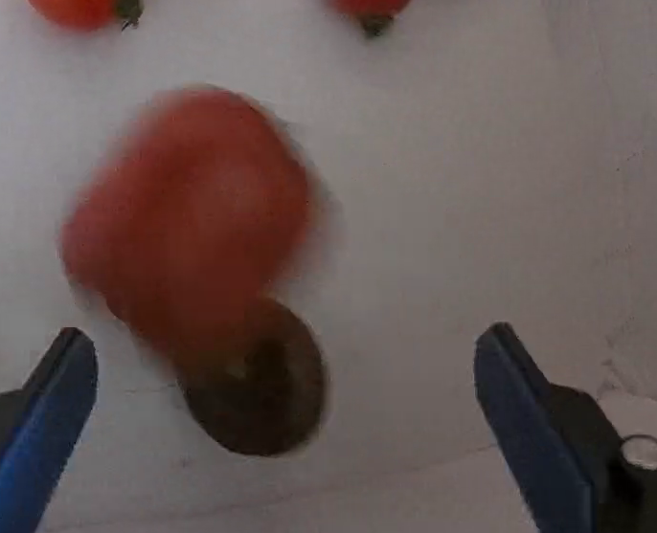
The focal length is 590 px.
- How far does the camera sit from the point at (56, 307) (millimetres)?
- That's 158 mm.
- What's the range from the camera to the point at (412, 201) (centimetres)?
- 19.0 cm.
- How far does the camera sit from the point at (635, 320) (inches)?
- Roughly 8.1 in from the viewpoint.
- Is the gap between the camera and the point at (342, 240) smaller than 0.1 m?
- no
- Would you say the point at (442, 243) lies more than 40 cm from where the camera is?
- no
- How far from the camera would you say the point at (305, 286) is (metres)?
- That's 0.179 m.
